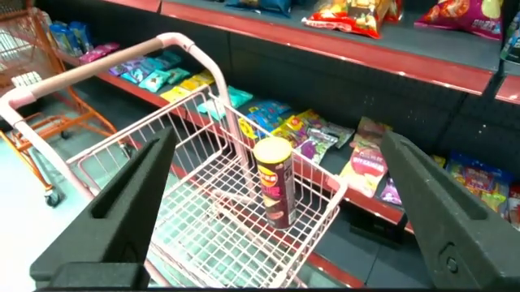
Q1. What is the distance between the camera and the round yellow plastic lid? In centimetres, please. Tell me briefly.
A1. The estimated depth of the round yellow plastic lid from the camera is 48.2 centimeters.

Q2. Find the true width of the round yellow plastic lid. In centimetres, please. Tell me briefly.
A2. The round yellow plastic lid is roughly 6.7 centimeters across.

